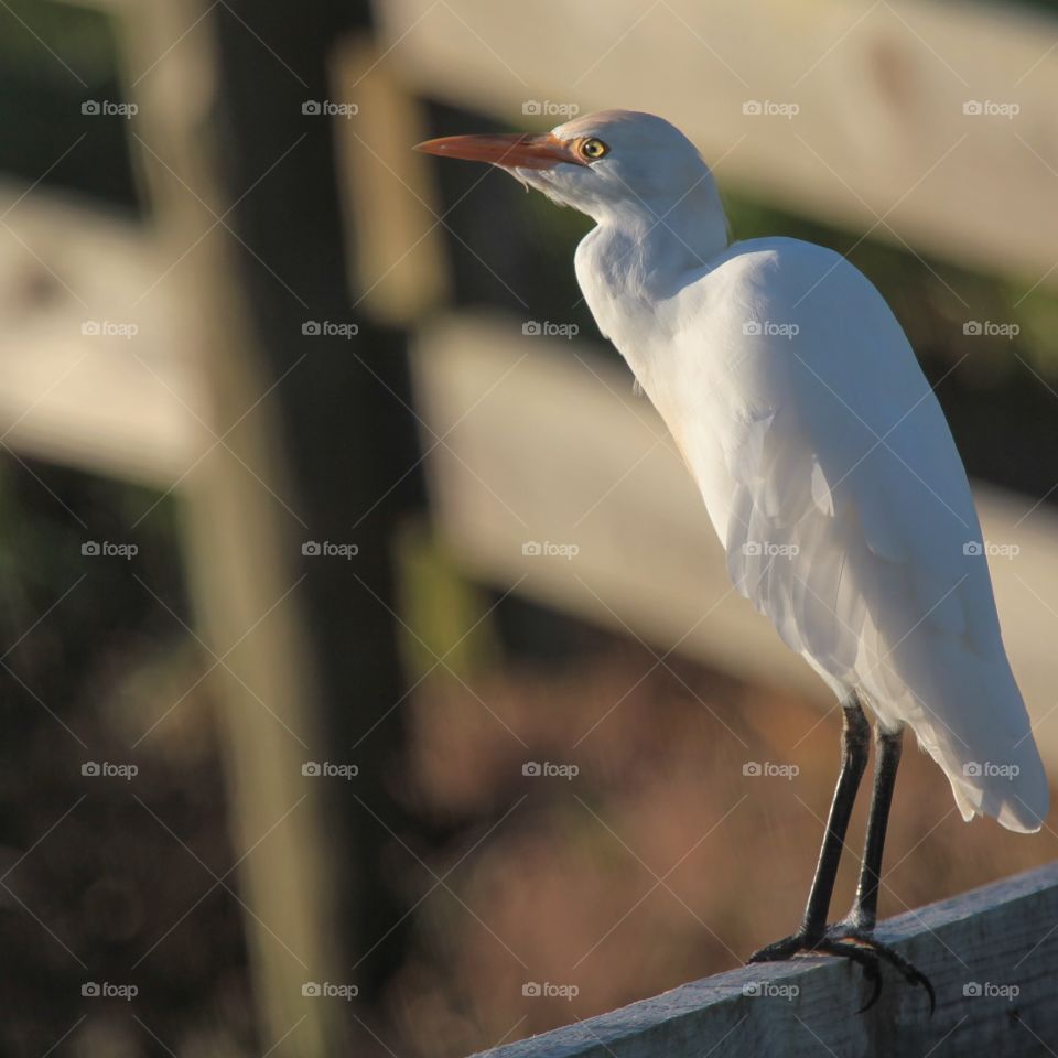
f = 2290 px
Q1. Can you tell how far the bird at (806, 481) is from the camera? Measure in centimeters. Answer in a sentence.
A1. The camera sees the bird at (806, 481) at a depth of 89.9 centimeters.

